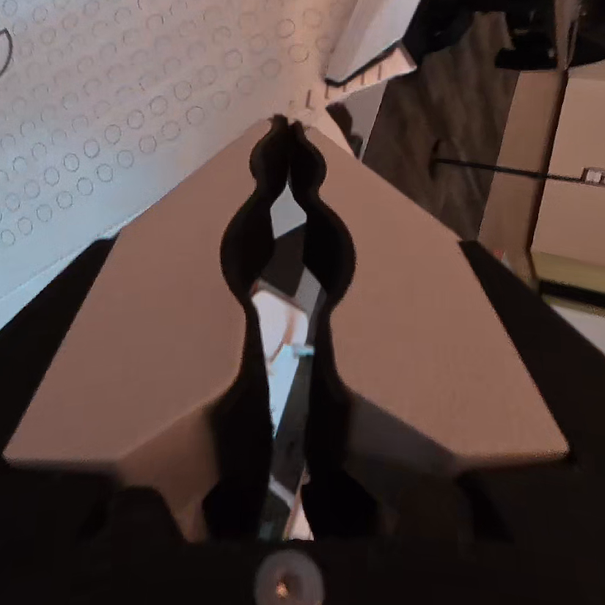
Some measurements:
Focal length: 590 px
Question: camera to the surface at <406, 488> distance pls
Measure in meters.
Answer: That's 0.073 m.

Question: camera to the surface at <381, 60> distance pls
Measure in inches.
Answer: Depth: 6.3 in.

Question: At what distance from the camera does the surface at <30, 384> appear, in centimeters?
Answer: About 7.6 cm from the camera.

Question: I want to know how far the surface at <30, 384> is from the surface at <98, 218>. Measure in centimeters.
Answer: Roughly 9.9 cm in a straight line.

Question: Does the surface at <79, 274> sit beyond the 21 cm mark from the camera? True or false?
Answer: false

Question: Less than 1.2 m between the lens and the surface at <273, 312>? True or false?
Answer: true

